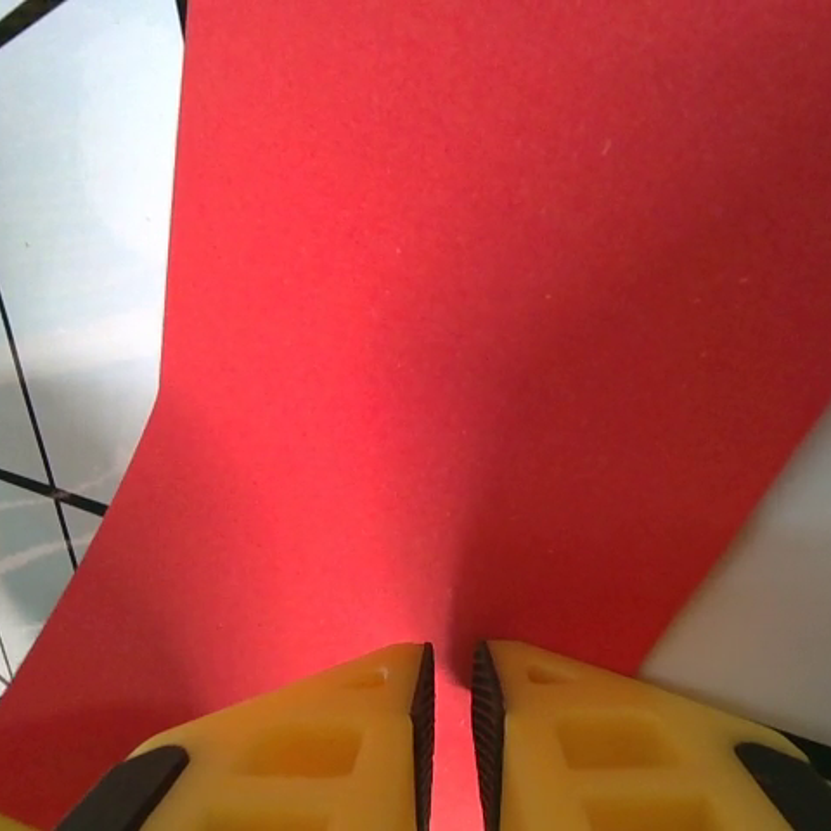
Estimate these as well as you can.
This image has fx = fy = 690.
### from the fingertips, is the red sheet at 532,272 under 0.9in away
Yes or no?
No.

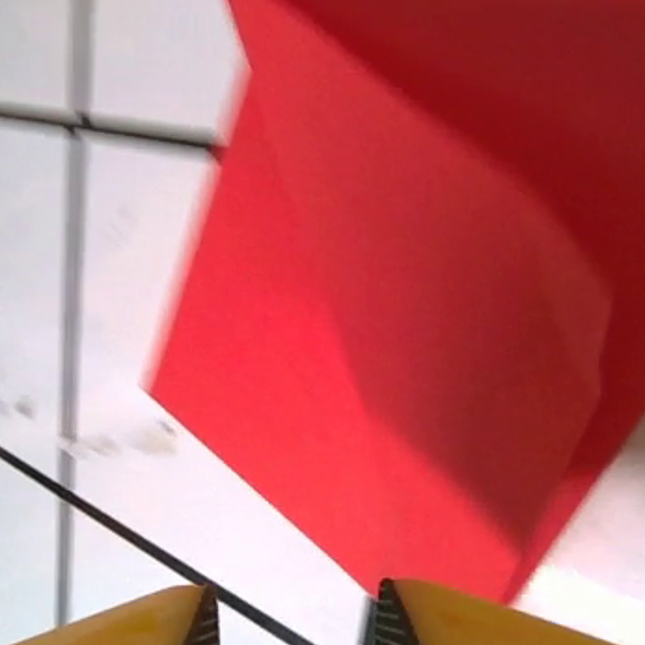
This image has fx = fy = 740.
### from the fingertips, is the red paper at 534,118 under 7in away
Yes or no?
Yes.

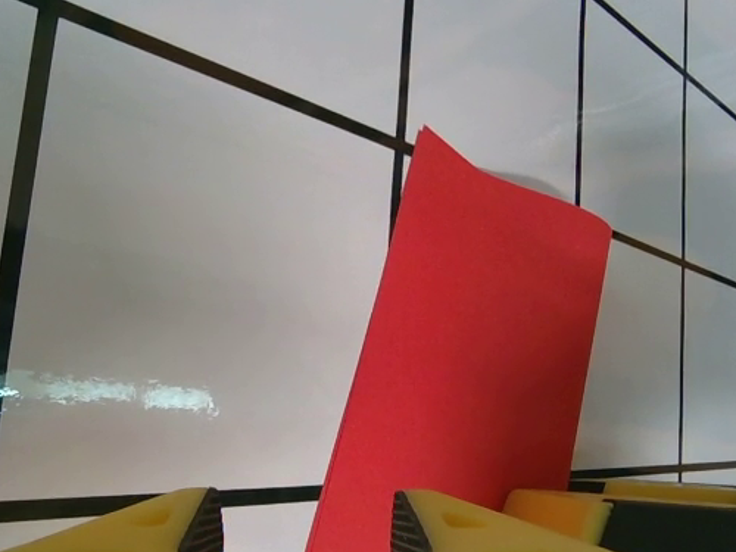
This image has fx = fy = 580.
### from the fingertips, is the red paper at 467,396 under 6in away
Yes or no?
Yes.

